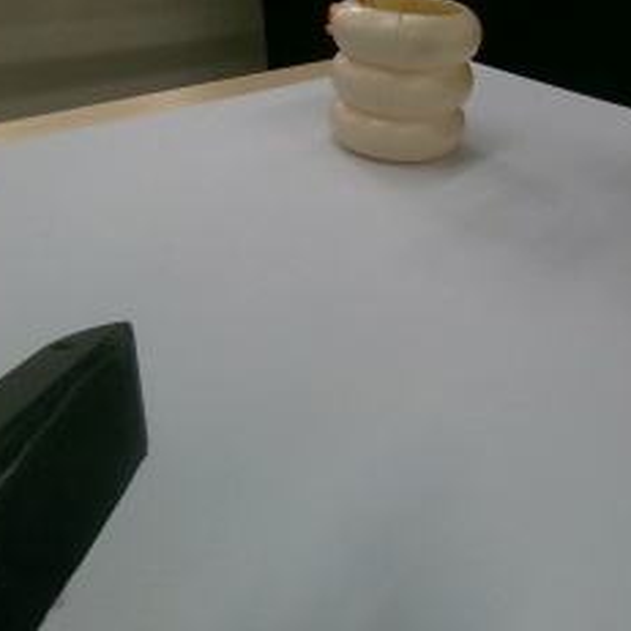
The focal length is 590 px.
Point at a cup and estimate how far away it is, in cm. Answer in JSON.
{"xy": [408, 39], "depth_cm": 37.2}
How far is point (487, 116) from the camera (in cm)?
52.6
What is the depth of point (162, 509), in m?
0.190
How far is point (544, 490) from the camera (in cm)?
20.9
